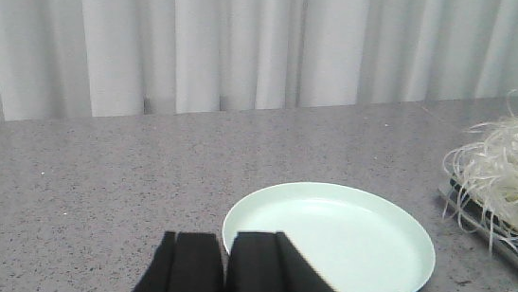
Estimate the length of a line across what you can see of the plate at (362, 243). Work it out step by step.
Actual size ≈ 18.9 cm
Edges: (245, 197), (427, 280)
Size in the image = √((427 - 245)² + (280 - 197)²) = 200 px
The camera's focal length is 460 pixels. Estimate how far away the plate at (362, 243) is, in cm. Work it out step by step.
Depth = focal length × actual size / size in the image = 460 × 18.9 / 200 = 43.5 cm
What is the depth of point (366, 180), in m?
0.57
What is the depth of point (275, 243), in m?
0.11
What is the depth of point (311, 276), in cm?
9.1
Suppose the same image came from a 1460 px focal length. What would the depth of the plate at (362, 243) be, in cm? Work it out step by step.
Depth = focal length × actual size / size in the image = 1460 × 18.9 / 200 = 138.0 cm
